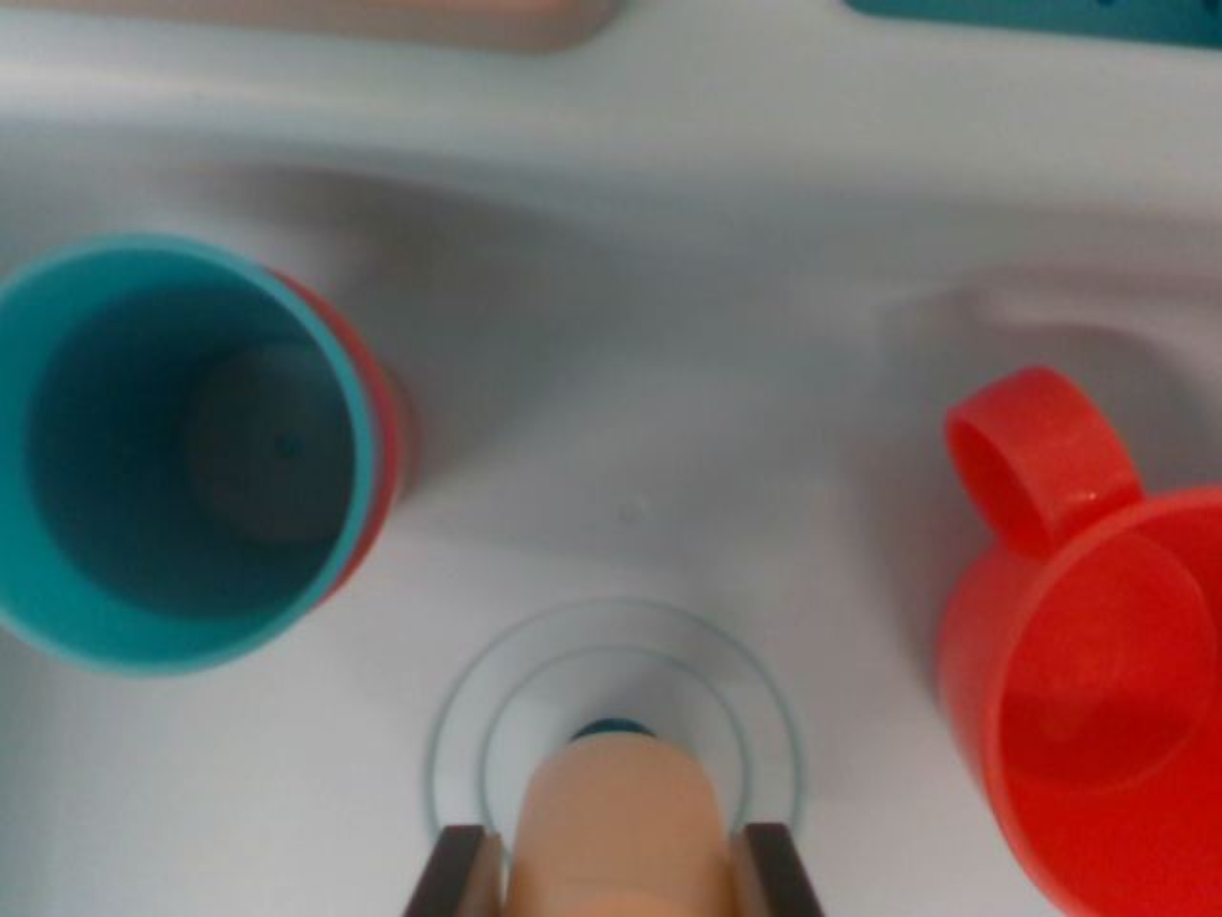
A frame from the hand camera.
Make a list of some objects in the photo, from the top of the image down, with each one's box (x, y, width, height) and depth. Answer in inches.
teal plastic cup: [0, 237, 386, 437], 6.4 in
red cup: [938, 367, 284, 550], 7.2 in

